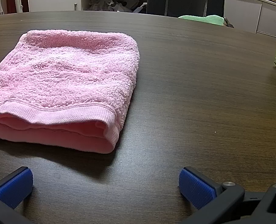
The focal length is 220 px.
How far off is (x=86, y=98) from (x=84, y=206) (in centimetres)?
8.2

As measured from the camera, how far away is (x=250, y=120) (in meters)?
0.226

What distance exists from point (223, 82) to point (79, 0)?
1.403 meters

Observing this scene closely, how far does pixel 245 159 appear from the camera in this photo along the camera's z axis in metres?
0.180

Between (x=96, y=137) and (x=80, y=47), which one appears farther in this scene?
(x=80, y=47)

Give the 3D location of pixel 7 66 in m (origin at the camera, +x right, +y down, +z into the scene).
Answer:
(-0.151, -0.055, 0.229)

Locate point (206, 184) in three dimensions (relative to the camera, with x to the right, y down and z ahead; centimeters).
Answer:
(3.4, 3.5, 10.3)

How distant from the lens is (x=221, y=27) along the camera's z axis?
20.50 inches

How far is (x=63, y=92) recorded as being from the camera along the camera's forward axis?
0.624ft

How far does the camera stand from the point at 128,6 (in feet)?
5.351

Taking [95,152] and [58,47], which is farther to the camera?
[58,47]

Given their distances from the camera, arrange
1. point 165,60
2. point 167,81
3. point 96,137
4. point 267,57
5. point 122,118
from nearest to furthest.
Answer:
point 96,137, point 122,118, point 167,81, point 165,60, point 267,57

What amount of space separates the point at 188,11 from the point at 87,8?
729 millimetres

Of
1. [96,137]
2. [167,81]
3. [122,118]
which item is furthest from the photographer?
[167,81]

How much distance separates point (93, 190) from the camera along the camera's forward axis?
0.479ft

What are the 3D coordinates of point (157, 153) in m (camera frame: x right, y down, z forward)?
(0.015, 0.033, 0.179)

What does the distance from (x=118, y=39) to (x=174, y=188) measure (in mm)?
198

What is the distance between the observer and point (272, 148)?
7.66 inches

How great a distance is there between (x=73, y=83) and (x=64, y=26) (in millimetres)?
284

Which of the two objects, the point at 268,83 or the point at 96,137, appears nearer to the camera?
the point at 96,137

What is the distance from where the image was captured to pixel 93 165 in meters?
0.163

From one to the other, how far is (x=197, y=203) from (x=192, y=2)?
51.52 inches

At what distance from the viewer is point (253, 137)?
8.06 inches
